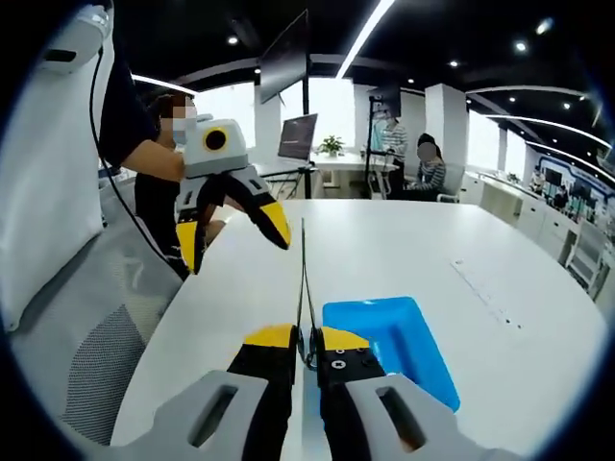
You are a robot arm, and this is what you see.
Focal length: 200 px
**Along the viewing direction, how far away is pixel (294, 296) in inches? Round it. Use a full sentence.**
Measured from the camera, pixel (294, 296) is 13 in away.

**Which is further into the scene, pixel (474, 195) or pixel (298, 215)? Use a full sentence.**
Looking at pixel (474, 195) and pixel (298, 215), the one further back is pixel (474, 195).

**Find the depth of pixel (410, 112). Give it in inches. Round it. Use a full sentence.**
The depth of pixel (410, 112) is 138 in.

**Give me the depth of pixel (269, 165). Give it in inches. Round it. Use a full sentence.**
Along the camera's viewing axis, pixel (269, 165) is 36 in out.

